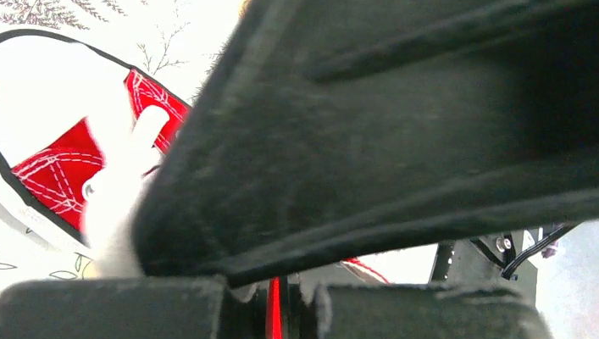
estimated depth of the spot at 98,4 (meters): 0.207
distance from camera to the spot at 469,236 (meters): 0.045
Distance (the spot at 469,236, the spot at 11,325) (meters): 0.048
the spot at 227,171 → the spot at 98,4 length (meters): 0.217
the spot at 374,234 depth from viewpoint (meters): 0.047
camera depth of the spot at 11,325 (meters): 0.030
